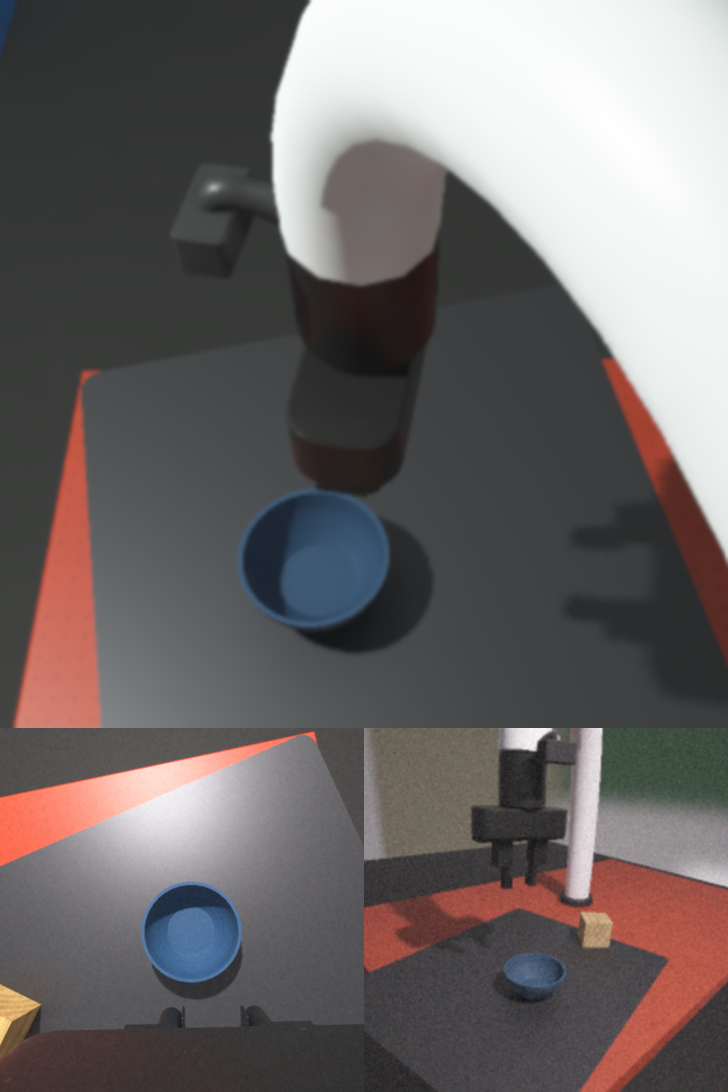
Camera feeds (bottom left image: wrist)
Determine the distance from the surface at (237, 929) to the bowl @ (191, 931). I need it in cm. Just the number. 5.4
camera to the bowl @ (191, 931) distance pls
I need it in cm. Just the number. 31.5
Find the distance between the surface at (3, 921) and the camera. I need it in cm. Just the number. 32.5
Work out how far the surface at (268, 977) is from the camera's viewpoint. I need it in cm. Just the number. 31.6
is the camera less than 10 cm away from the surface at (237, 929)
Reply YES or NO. NO
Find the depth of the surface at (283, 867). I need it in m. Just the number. 0.318
